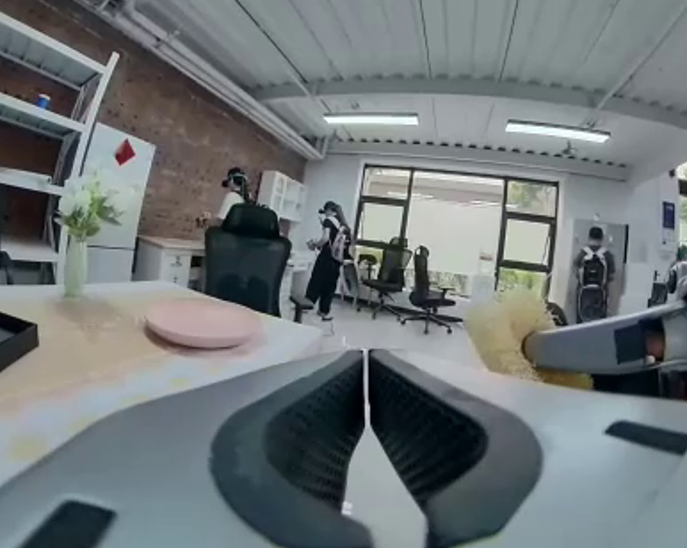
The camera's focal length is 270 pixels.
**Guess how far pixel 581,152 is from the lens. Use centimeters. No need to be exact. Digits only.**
290

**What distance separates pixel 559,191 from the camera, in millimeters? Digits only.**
3416

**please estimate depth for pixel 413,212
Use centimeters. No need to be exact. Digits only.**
441

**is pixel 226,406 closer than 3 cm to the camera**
no

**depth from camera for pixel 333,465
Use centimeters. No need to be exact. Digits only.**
9

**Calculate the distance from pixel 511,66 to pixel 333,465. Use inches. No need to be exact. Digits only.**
119

